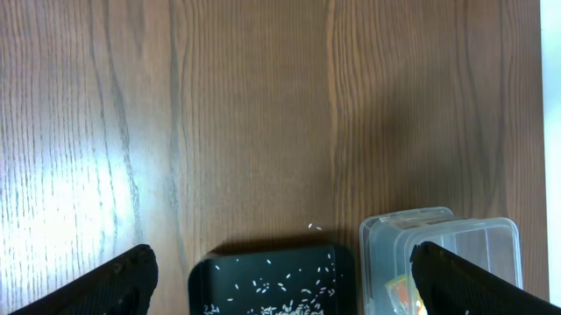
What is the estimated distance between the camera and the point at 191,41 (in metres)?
0.34

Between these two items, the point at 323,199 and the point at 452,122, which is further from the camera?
the point at 452,122

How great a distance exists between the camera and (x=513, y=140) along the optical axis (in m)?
0.43

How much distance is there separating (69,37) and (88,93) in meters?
0.06

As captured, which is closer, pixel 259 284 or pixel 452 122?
pixel 259 284

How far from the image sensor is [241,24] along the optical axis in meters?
0.35

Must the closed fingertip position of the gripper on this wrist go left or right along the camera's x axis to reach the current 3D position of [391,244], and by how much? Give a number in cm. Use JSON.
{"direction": "right", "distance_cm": 13.3}

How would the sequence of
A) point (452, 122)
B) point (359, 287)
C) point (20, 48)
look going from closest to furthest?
point (20, 48), point (359, 287), point (452, 122)

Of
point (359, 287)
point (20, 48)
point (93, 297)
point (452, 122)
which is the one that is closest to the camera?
point (93, 297)

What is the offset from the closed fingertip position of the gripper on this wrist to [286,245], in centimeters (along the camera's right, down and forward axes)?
(0.6, 7.7, 26.4)

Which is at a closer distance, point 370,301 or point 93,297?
point 93,297

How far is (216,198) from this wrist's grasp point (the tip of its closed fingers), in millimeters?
259

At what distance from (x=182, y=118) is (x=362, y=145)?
0.757ft

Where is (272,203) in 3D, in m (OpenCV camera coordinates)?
(-0.013, 0.056, 0.356)

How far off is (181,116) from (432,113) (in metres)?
0.34

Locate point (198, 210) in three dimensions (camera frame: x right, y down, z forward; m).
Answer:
(-0.099, 0.062, 0.338)

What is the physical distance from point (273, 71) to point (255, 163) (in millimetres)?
117

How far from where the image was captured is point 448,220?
37.4cm

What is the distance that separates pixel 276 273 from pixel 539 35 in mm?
536

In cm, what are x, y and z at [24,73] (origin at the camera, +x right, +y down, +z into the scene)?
(-27.6, -9.0, 30.1)

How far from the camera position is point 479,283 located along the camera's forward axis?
0.216 feet

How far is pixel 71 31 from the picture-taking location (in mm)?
310

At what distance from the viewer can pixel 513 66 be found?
0.43 m

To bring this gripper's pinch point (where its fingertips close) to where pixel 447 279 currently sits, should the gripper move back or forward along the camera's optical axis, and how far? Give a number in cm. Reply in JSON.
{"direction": "back", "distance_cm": 1.8}

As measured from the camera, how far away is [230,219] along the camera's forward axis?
34.5 cm

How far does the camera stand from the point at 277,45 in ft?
1.17

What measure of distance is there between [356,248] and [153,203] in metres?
0.26
